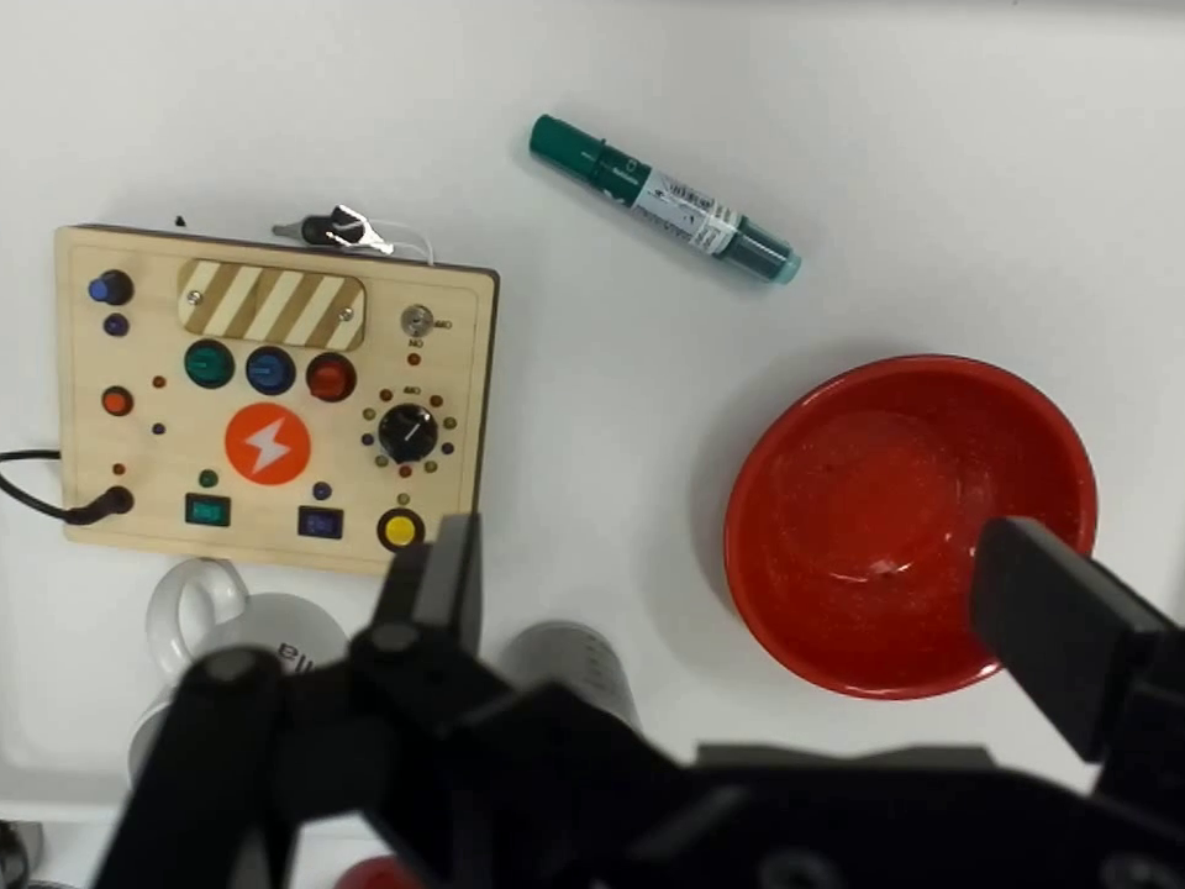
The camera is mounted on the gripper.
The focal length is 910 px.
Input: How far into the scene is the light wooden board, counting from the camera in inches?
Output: 16.6
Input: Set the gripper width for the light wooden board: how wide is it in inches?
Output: 7.6
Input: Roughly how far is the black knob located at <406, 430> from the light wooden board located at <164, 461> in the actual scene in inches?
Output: 4.6
